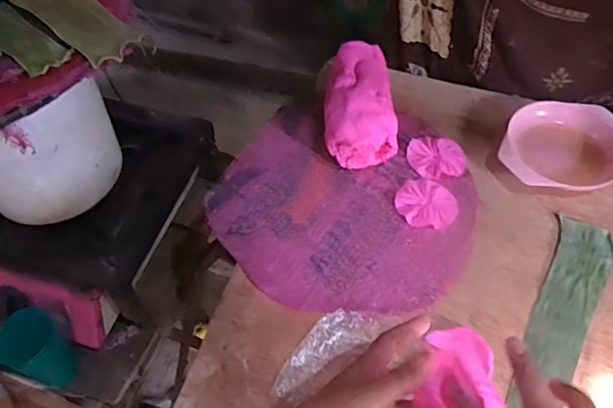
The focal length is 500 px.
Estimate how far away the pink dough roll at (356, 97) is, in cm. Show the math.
Edges: (357, 40), (361, 169)
Actual size ≈ 17.6 cm
Size in the image = √((361 − 357)² + (169 − 40)²) = 129 px
Distance from the camera = focal length × actual size ÷ size in the image = 500 × 17.6 ÷ 129 = 68.2 cm
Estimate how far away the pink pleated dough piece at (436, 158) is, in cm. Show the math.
Edges: (405, 158), (466, 158)
Actual size ≈ 8.2 cm
Size in the image = 466 − 405 = 61 px
Distance from the camera = focal length × actual size ÷ size in the image = 500 × 8.2 ÷ 61 = 67.2 cm
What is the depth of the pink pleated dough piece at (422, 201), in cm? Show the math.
Edges: (394, 204), (458, 204)
Actual size ≈ 8.1 cm
Size in the image = 458 − 394 = 64 px
Distance from the camera = focal length × actual size ÷ size in the image = 500 × 8.1 ÷ 64 = 63.3 cm
